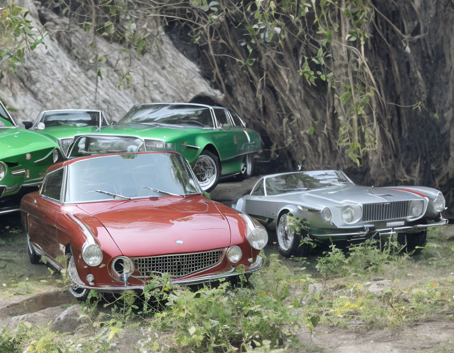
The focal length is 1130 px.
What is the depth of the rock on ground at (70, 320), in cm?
904.7
